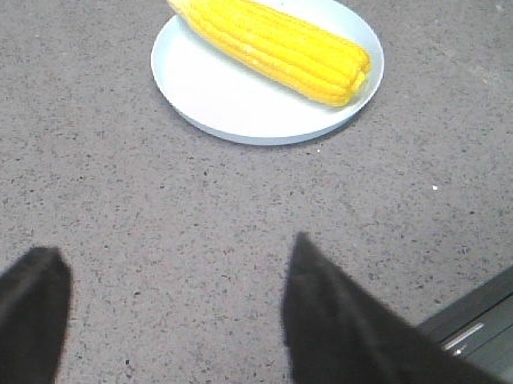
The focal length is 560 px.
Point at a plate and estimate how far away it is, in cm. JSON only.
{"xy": [227, 100], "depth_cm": 44.0}
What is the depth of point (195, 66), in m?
0.467
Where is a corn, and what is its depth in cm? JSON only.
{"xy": [319, 64], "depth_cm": 40.8}
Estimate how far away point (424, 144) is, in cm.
40.3
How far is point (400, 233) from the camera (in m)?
0.358
